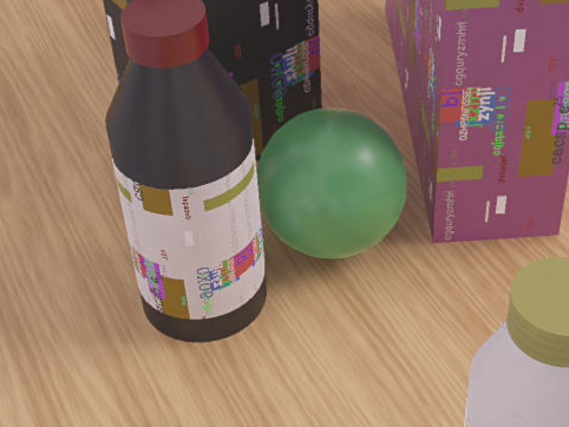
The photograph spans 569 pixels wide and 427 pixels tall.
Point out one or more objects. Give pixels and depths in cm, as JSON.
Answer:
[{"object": "bottle", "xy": [185, 173], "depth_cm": 39.3}, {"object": "ball", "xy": [331, 183], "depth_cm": 44.4}]

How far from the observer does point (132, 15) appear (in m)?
0.378

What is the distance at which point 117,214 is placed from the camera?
519 millimetres

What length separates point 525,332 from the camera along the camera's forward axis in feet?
0.970

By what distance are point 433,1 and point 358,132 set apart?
6.2 cm

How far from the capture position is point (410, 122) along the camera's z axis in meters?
0.549

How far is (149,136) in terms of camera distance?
387 millimetres

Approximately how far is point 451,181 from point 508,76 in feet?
0.189

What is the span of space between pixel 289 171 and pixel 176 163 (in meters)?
0.073

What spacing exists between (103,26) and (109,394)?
27.9 centimetres

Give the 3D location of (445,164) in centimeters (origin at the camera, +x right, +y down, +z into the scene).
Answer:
(6.9, -2.1, 46.1)

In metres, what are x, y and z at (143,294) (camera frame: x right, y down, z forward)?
(-0.060, 0.034, 0.455)

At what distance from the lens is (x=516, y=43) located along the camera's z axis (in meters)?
0.420

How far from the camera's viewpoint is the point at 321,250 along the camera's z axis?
18.19 inches

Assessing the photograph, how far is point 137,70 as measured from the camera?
0.384 metres
